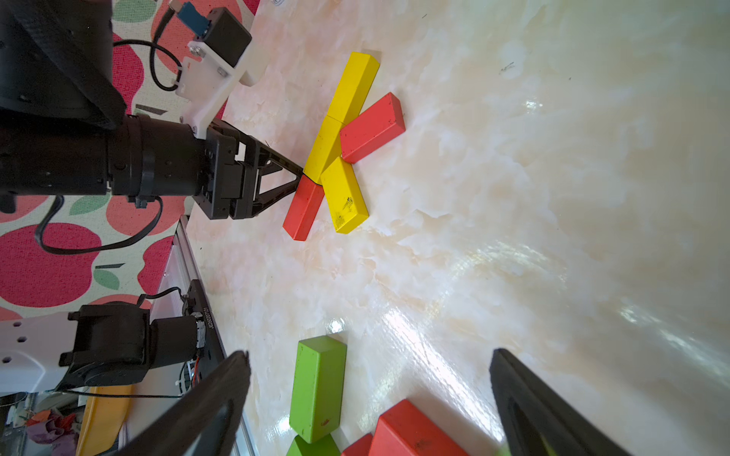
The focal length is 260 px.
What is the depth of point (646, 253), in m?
0.115
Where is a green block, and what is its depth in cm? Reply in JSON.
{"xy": [323, 352], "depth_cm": 19.9}
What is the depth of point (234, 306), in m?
0.356
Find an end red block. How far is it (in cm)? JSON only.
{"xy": [310, 193], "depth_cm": 25.9}
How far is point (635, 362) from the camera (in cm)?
11.2
